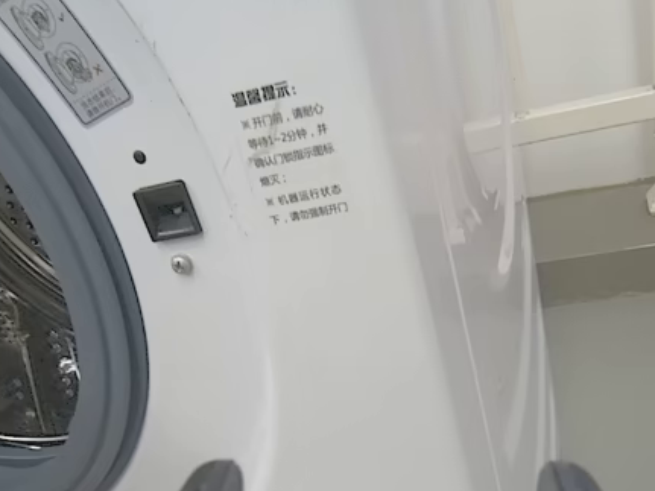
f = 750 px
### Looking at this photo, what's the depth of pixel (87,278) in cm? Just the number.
31.0

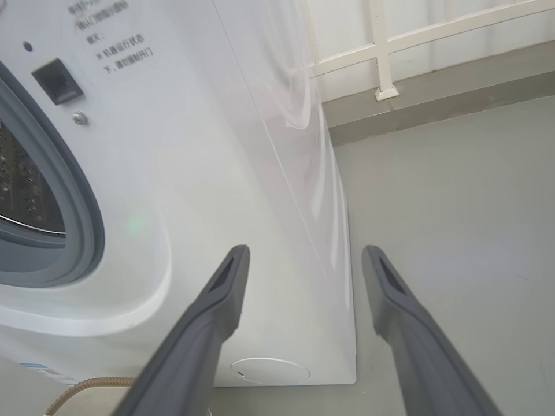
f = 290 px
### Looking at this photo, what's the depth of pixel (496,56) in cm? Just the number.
82.9

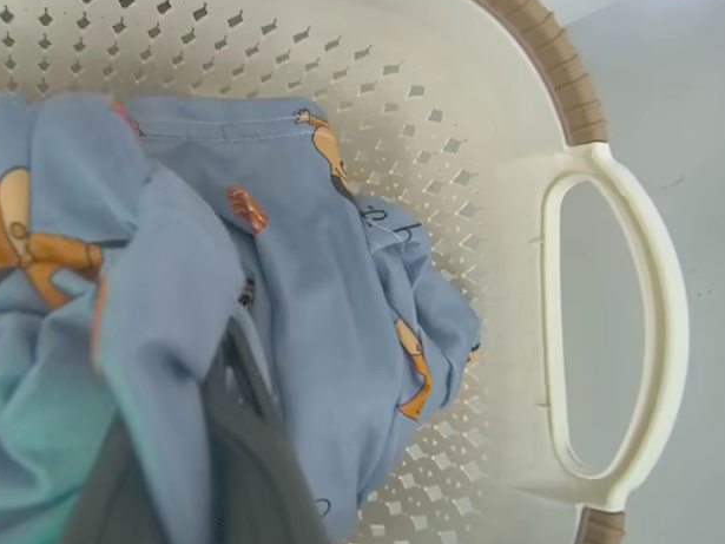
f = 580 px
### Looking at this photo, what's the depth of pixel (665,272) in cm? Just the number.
17.7

